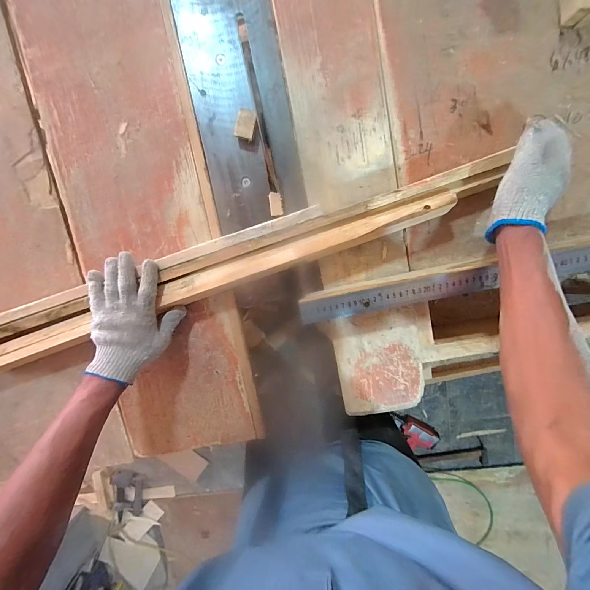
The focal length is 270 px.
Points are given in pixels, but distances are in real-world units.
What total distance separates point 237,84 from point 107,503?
2034 millimetres

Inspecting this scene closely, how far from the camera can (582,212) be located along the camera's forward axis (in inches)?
17.30

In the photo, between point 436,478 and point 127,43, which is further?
point 436,478

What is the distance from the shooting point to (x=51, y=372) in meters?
0.521

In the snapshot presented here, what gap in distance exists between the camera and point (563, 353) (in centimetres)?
28.9

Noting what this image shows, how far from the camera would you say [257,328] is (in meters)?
1.280

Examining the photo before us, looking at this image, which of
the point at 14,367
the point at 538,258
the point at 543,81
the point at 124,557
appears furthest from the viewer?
the point at 124,557

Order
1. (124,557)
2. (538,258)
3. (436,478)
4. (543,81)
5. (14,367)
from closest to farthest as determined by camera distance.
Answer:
1. (538,258)
2. (543,81)
3. (14,367)
4. (436,478)
5. (124,557)

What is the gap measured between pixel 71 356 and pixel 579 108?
956mm

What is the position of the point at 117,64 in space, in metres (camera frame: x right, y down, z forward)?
(-0.284, -0.369, 0.437)

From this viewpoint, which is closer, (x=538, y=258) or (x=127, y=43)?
(x=538, y=258)

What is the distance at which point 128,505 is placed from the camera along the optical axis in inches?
57.86

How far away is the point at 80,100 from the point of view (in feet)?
1.467

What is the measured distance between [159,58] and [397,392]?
0.677 m

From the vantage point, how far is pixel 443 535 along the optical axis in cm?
24.9

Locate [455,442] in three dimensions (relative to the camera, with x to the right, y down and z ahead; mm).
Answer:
(760, 695, 1291)

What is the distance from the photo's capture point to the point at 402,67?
16.52 inches

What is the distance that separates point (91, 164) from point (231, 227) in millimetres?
259

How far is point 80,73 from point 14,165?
0.190m

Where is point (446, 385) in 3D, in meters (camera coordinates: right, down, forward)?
(0.718, 0.427, 1.292)

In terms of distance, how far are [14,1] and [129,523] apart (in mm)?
2076

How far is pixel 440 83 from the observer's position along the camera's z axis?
42.0 centimetres

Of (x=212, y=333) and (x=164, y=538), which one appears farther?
(x=164, y=538)
